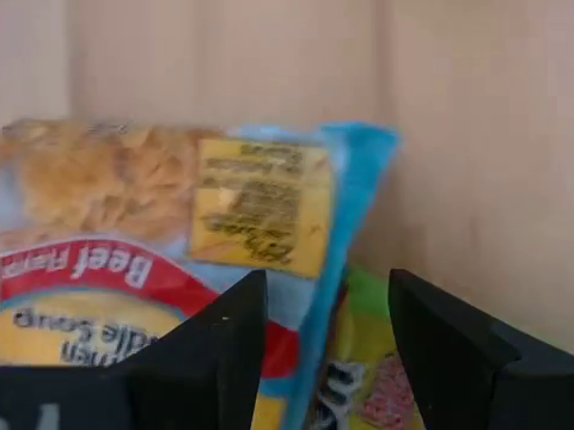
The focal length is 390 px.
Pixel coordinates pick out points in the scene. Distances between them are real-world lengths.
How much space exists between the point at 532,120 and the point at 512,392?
91 millimetres

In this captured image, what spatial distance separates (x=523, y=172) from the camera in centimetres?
11.5

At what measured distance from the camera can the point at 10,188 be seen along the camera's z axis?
0.130 m

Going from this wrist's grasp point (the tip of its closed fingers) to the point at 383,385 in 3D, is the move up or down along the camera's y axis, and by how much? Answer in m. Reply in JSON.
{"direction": "down", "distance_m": 0.032}

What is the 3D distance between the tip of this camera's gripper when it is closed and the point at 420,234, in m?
0.036

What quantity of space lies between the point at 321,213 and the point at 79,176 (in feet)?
0.255

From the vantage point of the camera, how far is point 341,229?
10.3cm

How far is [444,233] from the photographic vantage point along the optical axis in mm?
121

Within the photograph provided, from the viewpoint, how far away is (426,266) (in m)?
0.122

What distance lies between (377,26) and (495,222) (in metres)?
0.075

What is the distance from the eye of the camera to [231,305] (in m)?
0.081

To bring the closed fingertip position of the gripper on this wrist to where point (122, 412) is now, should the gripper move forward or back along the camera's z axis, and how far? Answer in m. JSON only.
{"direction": "back", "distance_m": 0.073}

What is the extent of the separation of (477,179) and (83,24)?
0.171m

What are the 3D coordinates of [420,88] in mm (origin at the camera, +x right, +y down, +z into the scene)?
(43, -41, 125)

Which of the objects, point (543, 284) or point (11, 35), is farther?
point (11, 35)

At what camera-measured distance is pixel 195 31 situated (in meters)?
0.151

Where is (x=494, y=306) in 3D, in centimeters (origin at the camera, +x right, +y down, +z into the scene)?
(6.3, 2.8, 11.5)

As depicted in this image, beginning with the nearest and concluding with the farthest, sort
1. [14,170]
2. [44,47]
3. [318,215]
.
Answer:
[318,215] < [14,170] < [44,47]

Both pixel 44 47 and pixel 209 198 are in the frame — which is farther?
pixel 44 47

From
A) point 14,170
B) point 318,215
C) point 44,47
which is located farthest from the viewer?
point 44,47

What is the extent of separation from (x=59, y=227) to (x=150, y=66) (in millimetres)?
73

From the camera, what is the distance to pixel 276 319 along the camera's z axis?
104 millimetres

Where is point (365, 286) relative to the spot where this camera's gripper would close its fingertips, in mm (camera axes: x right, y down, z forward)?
(12, 3, 13)

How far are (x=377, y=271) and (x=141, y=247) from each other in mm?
74

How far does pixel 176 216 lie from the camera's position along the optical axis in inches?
4.45

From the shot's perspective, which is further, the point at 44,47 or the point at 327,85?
the point at 44,47

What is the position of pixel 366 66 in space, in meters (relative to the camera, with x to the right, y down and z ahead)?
(0.027, -0.050, 0.130)
